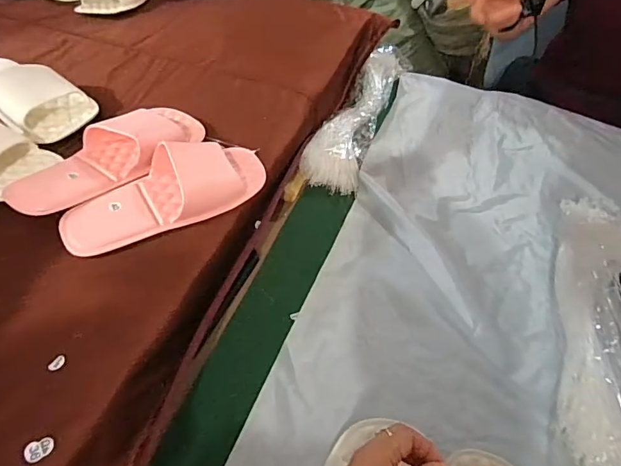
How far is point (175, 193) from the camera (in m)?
0.479
